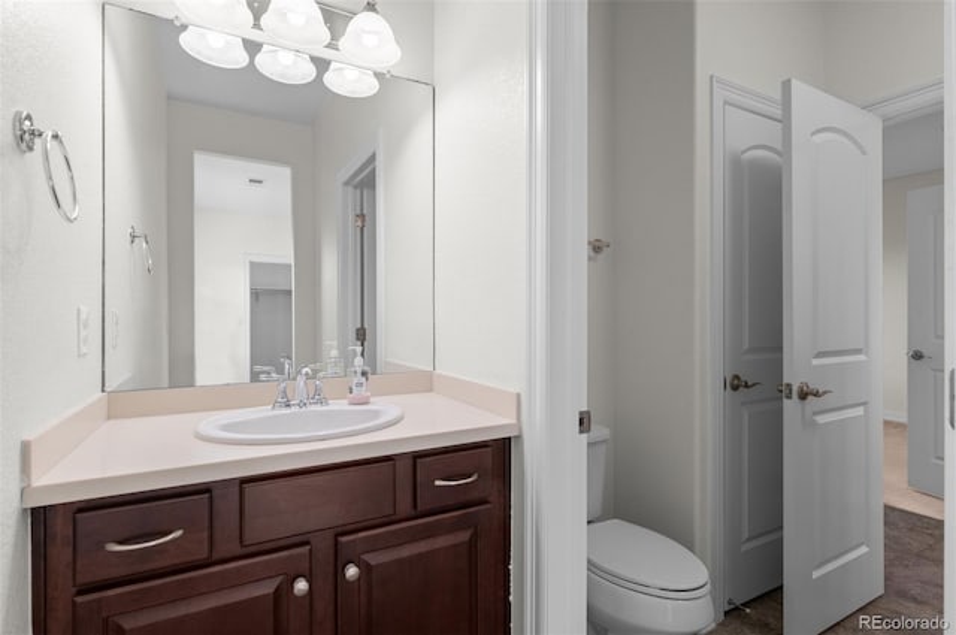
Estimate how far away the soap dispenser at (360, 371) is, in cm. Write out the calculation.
Endpoints: (359, 345), (359, 404)
Real size ~ 18.2 cm
Size in pixels = 404 - 345 = 59 px
Focal length ~ 510 px
Depth = focal length * real size / size in pixels = 510 * 18.2 / 59 = 157.3 cm
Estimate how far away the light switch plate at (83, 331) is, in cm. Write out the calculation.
Endpoints: (83, 305), (82, 356)
Real size ~ 11.3 cm
Size in pixels = sqrt((83 - 82)**2 + (356 - 305)**2) = 51 px
Depth = focal length * real size / size in pixels = 510 * 11.3 / 51 = 113.0 cm
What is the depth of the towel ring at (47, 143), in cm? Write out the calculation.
Endpoints: (16, 111), (79, 216)
Real size ~ 19.6 cm
Size in pixels = sqrt((79 - 16)**2 + (216 - 111)**2) = 122 px
Depth = focal length * real size / size in pixels = 510 * 19.6 / 122 = 81.9 cm
